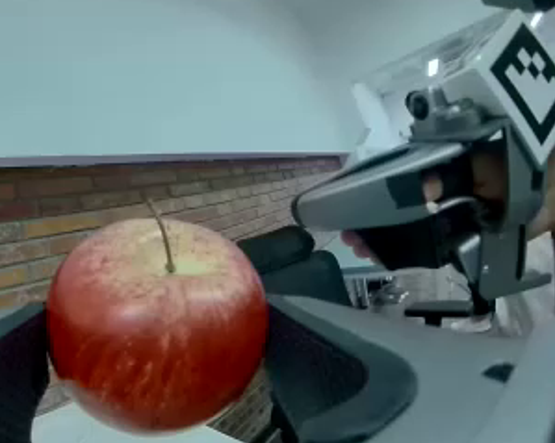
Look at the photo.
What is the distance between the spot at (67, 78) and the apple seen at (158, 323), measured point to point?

Around 78 centimeters.

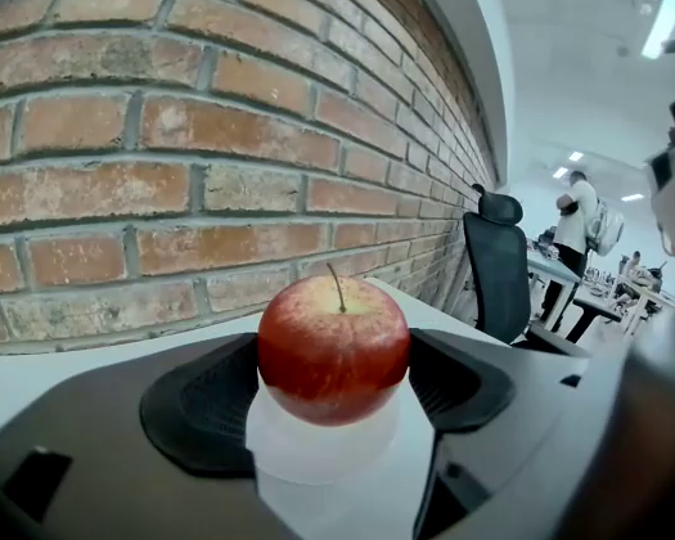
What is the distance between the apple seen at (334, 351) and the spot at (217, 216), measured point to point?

Around 18 centimeters.

